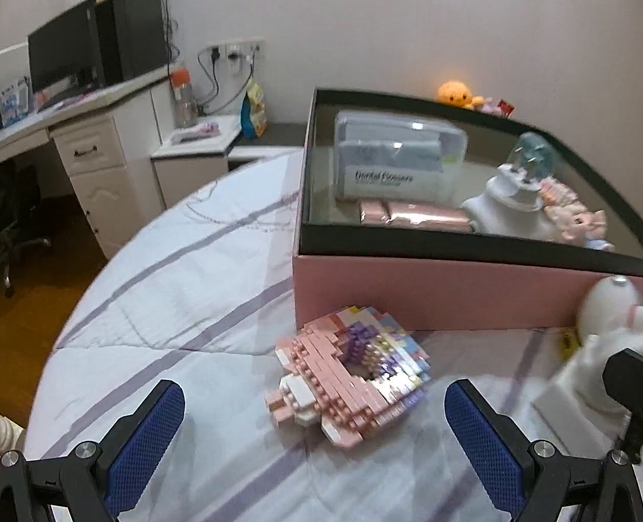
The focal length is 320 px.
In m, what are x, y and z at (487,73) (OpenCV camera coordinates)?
(0.700, -0.812, 1.031)

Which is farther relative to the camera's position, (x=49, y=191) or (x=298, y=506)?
(x=49, y=191)

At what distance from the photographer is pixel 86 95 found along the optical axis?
809 mm

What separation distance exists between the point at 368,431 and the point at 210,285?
10.9 centimetres

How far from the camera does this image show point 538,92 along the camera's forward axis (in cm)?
102.1

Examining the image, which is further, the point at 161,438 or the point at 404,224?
the point at 404,224

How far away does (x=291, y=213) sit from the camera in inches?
8.44

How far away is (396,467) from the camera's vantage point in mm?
98

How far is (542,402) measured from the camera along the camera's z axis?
4.35 inches

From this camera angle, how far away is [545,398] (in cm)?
11.0

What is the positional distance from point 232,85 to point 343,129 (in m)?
1.230

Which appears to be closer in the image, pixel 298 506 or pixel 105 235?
pixel 298 506

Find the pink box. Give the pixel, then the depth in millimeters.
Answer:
(447, 288), 127 millimeters

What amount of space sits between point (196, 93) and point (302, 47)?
19.46 inches

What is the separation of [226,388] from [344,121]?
0.166 metres

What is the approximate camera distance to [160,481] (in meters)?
0.085

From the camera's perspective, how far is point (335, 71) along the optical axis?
111.7 cm

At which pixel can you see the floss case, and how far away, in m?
(396, 162), 0.201 m

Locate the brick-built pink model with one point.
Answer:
(349,372)

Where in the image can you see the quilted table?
[197,272]

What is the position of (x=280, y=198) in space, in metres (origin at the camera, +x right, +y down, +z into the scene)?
(-0.030, -0.047, 0.230)
